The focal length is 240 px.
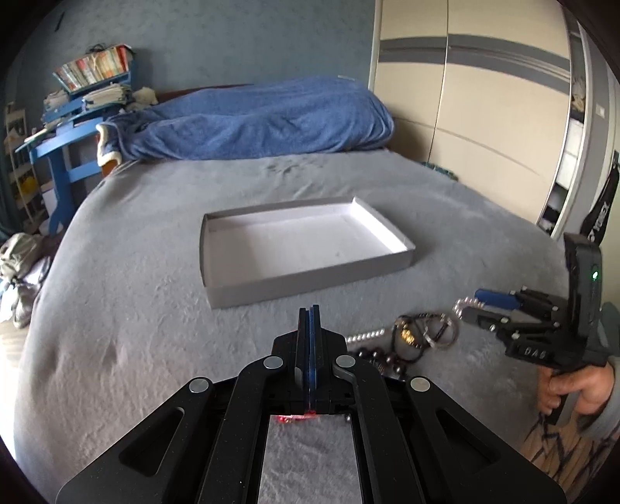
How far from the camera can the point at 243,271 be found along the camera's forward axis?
31.7cm

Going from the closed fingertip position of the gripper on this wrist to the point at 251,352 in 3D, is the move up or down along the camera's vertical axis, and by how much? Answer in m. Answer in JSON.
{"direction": "down", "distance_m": 0.062}

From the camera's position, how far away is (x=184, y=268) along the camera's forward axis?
314 mm

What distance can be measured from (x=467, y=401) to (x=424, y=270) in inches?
8.67

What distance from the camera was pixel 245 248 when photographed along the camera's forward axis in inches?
14.17

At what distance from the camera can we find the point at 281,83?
3.588ft

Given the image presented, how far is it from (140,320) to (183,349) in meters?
0.076

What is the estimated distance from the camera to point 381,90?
1645 mm

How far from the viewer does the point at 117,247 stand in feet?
1.092

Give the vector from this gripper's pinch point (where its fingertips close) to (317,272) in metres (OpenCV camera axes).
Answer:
(0.009, -0.015, 0.148)

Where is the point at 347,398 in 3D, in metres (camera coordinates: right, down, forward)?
(0.012, 0.047, 0.068)

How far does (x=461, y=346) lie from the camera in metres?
0.229

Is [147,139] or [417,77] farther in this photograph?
[417,77]

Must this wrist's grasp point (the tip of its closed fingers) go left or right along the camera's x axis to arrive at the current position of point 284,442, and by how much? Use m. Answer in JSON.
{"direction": "left", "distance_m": 0.021}

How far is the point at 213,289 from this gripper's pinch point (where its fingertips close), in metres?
0.147

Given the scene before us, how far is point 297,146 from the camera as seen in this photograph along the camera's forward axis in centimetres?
95.4

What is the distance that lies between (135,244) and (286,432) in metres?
0.387

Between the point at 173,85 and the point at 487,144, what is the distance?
205.8 centimetres

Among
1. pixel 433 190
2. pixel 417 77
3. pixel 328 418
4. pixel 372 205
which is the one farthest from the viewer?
pixel 417 77

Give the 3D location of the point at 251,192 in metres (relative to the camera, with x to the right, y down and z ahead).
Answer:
(-0.141, -0.153, 0.549)

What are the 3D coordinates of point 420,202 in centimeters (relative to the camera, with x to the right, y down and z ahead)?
(29.9, -14.6, 58.6)

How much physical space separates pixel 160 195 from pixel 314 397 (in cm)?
63.8

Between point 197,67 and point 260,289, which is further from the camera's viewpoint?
point 197,67

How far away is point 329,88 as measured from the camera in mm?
1026

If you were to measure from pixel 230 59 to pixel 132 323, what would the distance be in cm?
180.7

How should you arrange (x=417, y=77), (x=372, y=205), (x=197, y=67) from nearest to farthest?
(x=372, y=205) → (x=197, y=67) → (x=417, y=77)

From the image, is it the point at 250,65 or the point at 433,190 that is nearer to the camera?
the point at 433,190
